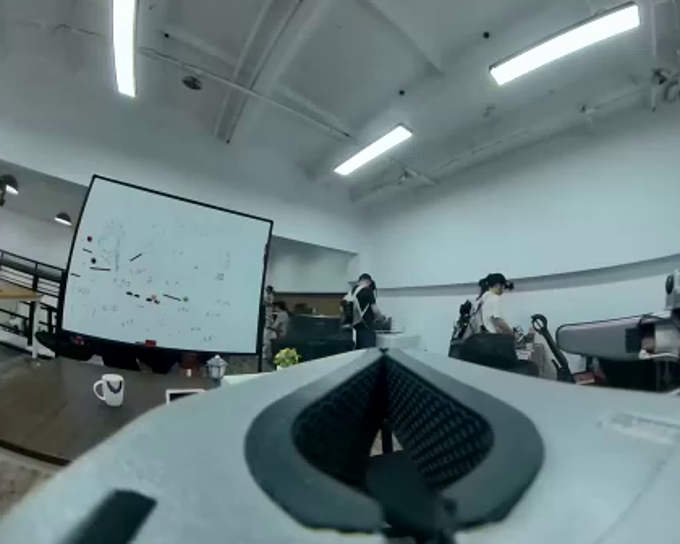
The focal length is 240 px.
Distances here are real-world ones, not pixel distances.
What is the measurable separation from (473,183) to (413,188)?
3.577ft

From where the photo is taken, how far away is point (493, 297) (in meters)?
1.985

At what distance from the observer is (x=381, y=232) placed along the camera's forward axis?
14.102 ft

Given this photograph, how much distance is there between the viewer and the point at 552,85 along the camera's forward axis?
1442 millimetres

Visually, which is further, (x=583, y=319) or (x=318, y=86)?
(x=318, y=86)

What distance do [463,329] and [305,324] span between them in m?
1.414

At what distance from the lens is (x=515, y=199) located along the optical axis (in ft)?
7.728

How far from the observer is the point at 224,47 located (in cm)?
186.1

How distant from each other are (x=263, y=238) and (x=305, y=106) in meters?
2.037

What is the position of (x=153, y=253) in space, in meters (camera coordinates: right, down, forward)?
(-1.087, -0.074, 1.278)

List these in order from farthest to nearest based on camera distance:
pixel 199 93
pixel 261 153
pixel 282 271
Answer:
1. pixel 282 271
2. pixel 261 153
3. pixel 199 93

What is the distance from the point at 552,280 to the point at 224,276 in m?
3.009

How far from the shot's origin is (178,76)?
7.331 feet

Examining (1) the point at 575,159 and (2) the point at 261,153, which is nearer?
(1) the point at 575,159

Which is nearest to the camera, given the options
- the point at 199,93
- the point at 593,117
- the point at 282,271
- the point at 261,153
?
the point at 593,117

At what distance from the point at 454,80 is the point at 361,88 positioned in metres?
1.041

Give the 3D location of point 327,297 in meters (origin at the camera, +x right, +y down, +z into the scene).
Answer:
(-0.263, 0.542, 5.309)

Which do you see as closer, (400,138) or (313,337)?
(313,337)

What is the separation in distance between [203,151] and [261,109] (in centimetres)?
116.6

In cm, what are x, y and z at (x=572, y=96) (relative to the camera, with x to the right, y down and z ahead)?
(230.2, -170.7, 137.8)

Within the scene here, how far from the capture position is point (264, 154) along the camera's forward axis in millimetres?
3662

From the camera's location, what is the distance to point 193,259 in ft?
4.594

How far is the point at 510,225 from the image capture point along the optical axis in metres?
2.418
